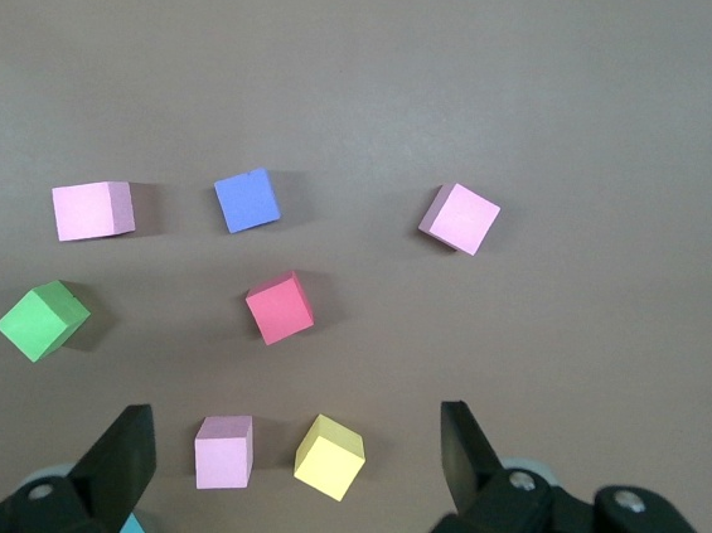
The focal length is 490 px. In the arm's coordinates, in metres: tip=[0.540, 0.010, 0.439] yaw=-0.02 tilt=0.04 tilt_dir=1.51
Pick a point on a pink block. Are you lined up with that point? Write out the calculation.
Pink block: pixel (460, 217)
Spot straight below the gripper: (318, 254)
Error right in the picture ~ 0.161 m
Error up in the picture ~ 0.047 m
Picture right, in the arm's axes = (cos(yaw), sin(yaw)) = (cos(-0.02), sin(-0.02)) = (1.000, -0.020)
Picture up, in the arm's axes = (-sin(yaw), cos(yaw)) = (0.020, 1.000)
Move = error right * picture right + error up * picture up = 0.161 * (1.000, -0.020) + 0.047 * (0.020, 1.000) = (0.162, 0.044) m
New position = tip + move = (0.540, 0.010) + (0.162, 0.044) = (0.702, 0.054) m
Distance to move = sqrt(0.162**2 + 0.044**2) = 0.168 m
Lined up (within 0.02 m)? 0.168 >= 0.02, so no
